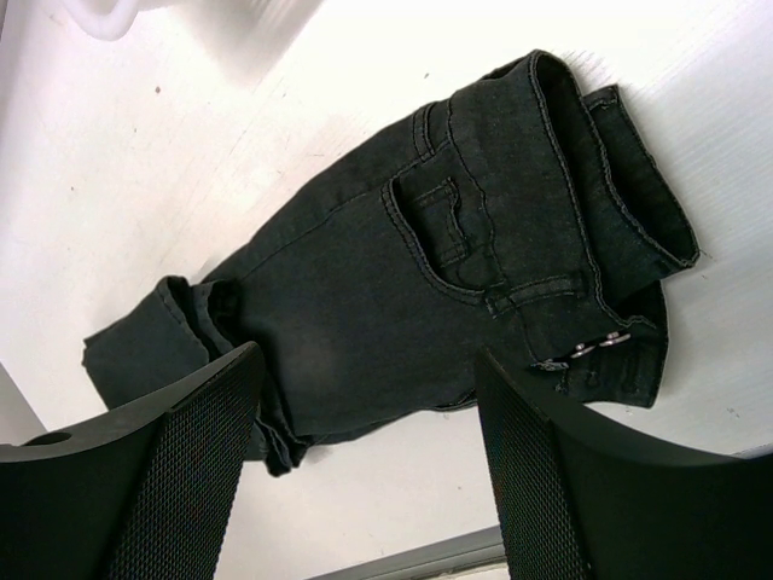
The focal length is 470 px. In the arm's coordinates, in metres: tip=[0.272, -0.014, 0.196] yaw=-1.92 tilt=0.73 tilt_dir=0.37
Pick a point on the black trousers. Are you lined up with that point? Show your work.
Black trousers: at (509, 218)
Going straight down, the gripper lands at: (500, 255)
Offset right in the image ≈ 0.002 m
Offset up in the image ≈ 0.021 m
Image right, in the arm's axes = (cos(yaw), sin(yaw)) = (cos(-1.92), sin(-1.92)) = (-0.342, -0.940)
Image up, in the arm's axes = (-sin(yaw), cos(yaw)) = (0.940, -0.342)
Move = offset right * image right + offset up * image up = 0.002 * (-0.342, -0.940) + 0.021 * (0.940, -0.342) = (0.019, -0.009) m
New position = tip + move = (0.272, -0.014) + (0.019, -0.009) = (0.291, -0.023) m
Distance to move = sqrt(0.019^2 + (-0.009)^2) = 0.021 m
Lined up (within 0.02 m)? 0.021 >= 0.02, so no
